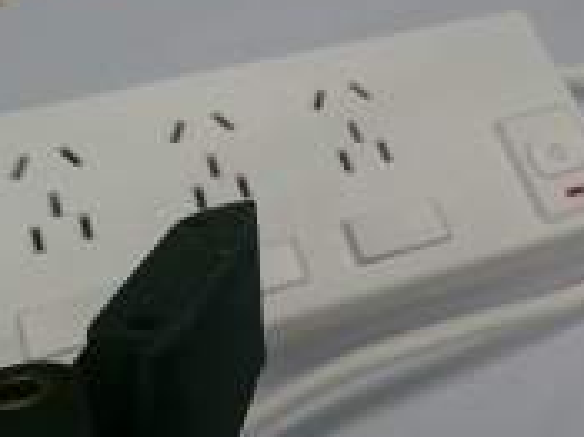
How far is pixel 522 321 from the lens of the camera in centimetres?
20.7

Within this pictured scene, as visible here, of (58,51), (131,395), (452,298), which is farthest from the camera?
(58,51)

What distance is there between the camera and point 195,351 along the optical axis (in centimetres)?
8.2

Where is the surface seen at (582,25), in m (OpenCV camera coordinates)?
(0.116, -0.078, 0.279)

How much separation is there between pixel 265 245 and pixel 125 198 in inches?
1.62

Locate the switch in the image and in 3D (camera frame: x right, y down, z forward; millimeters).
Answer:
[555,161], at (82, -18, 217)

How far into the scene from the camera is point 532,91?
23.2 cm

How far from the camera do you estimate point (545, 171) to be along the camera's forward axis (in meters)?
0.215

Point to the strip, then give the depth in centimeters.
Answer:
(201,185), 21.4 centimeters

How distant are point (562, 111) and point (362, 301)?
0.092 metres

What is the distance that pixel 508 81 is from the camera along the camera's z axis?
0.233 metres

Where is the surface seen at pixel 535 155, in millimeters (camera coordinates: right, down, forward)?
(76, -20, 218)

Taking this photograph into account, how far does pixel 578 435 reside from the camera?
0.204 metres

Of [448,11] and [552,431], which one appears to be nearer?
[552,431]

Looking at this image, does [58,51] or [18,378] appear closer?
[18,378]

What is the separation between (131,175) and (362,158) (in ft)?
0.217

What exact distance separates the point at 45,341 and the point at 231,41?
129 millimetres

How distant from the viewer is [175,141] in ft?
0.725

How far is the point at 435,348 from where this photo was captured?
0.652 ft
